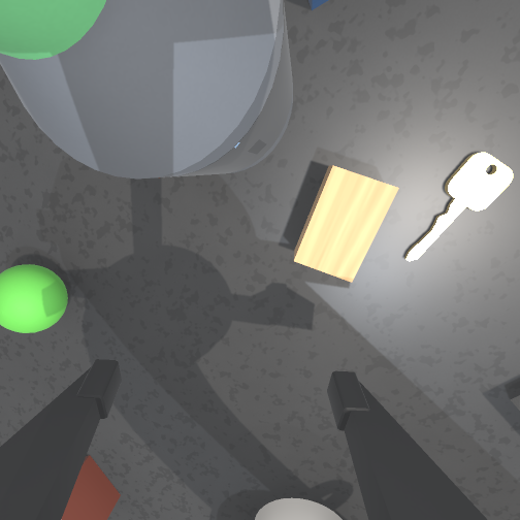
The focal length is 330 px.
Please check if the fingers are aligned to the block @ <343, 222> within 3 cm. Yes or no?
No.
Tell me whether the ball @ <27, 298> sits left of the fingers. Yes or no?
Yes.
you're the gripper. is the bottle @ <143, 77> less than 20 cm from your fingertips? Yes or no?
Yes.
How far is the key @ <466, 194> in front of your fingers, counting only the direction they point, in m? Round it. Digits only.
0.07
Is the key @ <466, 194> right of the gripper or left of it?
right
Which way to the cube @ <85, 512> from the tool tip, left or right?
left
